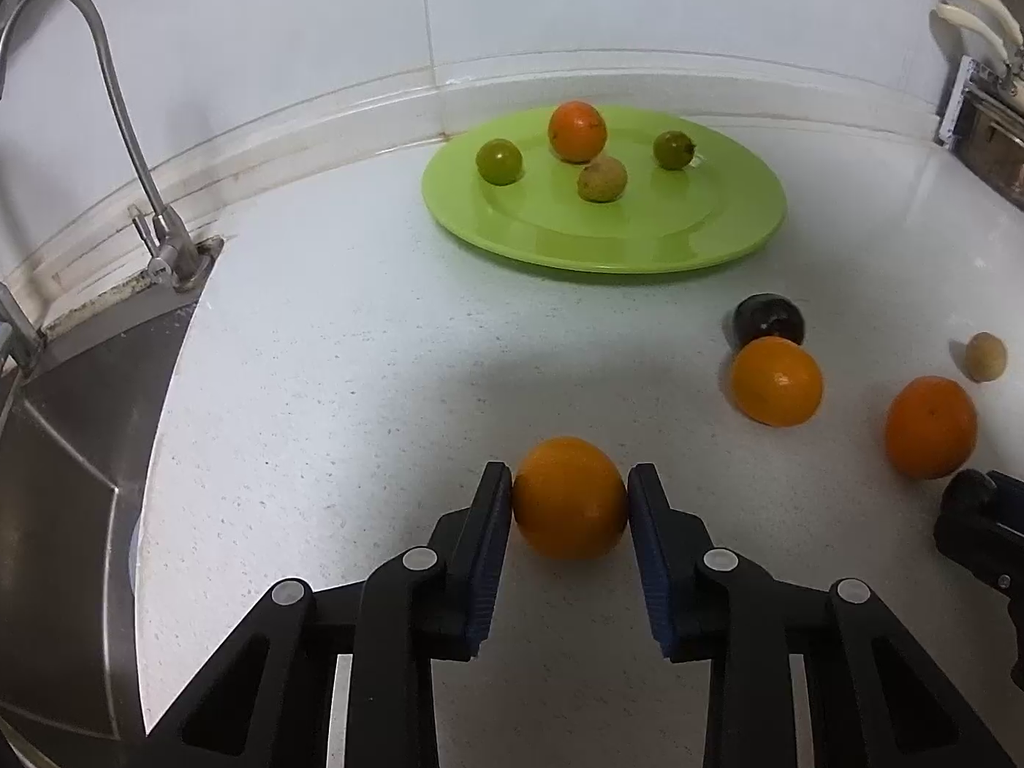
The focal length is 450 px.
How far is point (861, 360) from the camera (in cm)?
17.8
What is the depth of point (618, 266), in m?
0.187
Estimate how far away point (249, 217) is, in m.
0.270
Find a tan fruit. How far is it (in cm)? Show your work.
Position in the image: (604, 177)
Endpoints: (580, 172), (625, 187)
Size in the image = √((625 - 580)² + (187 - 172)²) = 47 px
Real size ≈ 2.6 cm
Depth = focal length × real size / size in the image = 450 × 2.6 / 47 = 24.9 cm
